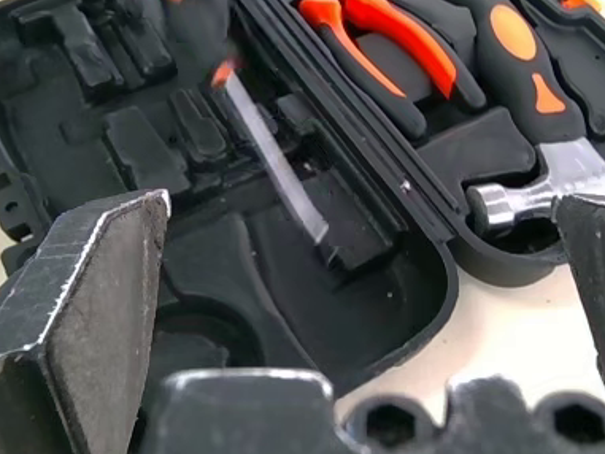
Input: i need the depth for the spot at x=183, y=194
Answer in cm. Digits only.
Output: 25.9
Input: Checking: how far is the spot at x=175, y=269 from my camera right now in cm? Digits only.
Output: 23.7
Input: Guess how far the spot at x=491, y=123 is from the lens. Answer in cm. Digits only.
Output: 27.2
